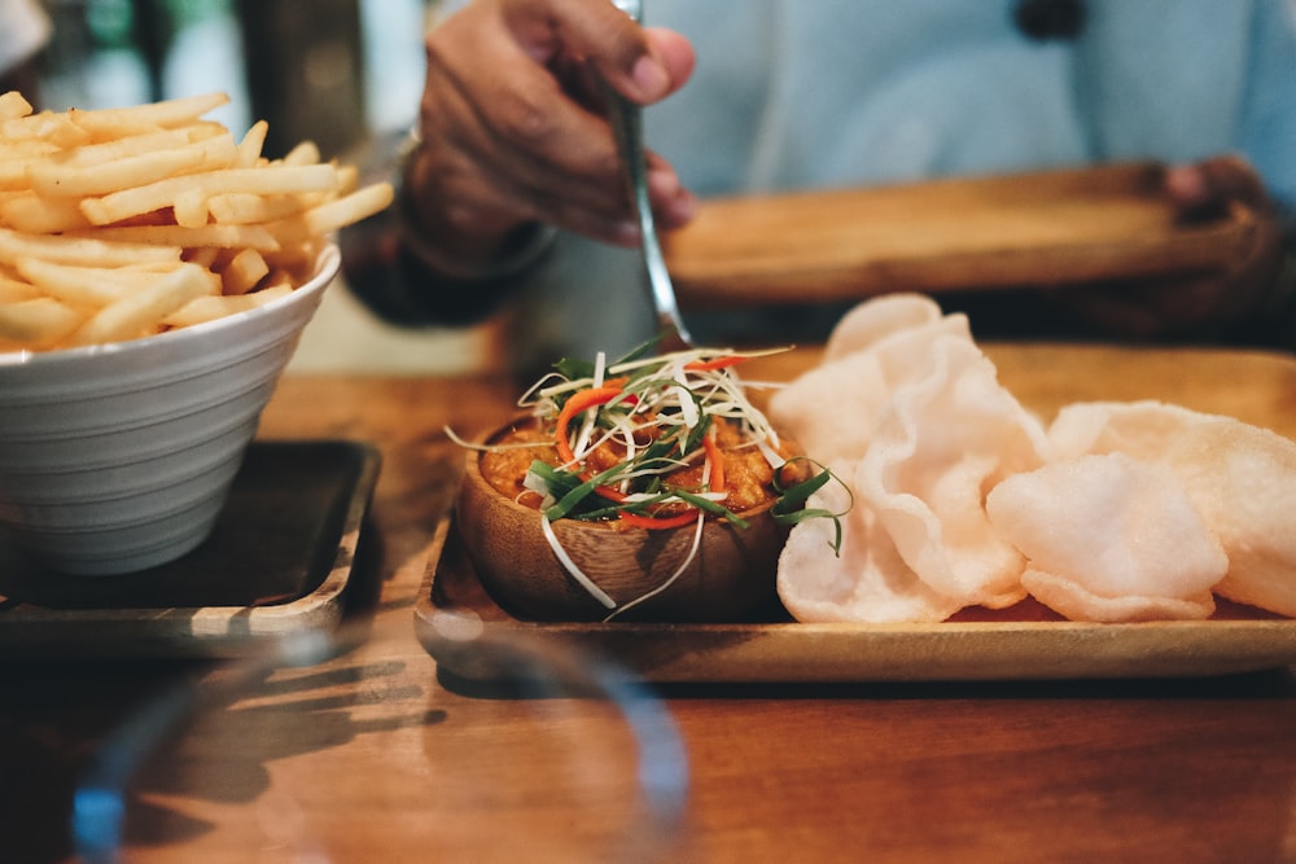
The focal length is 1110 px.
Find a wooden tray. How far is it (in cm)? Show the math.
Pixel: (944, 236)
Edge pixels: (669, 257), (1249, 220)
Span in the image = sqrt((1249 - 669)**2 + (257 - 220)**2) = 581 px
Real span ~ 33.7 cm
Distance = focal length * real span / span in the image = 1110 * 33.7 / 581 = 64.4 cm
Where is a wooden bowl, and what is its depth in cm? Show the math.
Pixel: (613, 562)
Edge pixels: (463, 542), (774, 580)
Span in the image = sqrt((774 - 463)**2 + (580 - 542)**2) = 313 px
Real span ~ 9.4 cm
Distance = focal length * real span / span in the image = 1110 * 9.4 / 313 = 33.3 cm
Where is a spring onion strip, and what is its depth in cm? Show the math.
Pixel: (673, 575)
Edge pixels: (605, 622), (705, 520)
Span in the image = sqrt((705 - 605)**2 + (622 - 520)**2) = 143 px
Real span ~ 4.2 cm
Distance = focal length * real span / span in the image = 1110 * 4.2 / 143 = 32.6 cm
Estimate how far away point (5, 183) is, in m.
0.322
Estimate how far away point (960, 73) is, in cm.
72.5
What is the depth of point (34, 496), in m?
0.338
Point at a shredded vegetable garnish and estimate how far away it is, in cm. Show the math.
Pixel: (656, 447)
Edge pixels: (532, 444), (830, 476)
Span in the image = sqrt((830 - 532)**2 + (476 - 444)**2) = 300 px
Real span ~ 9.9 cm
Distance = focal length * real span / span in the image = 1110 * 9.9 / 300 = 36.6 cm
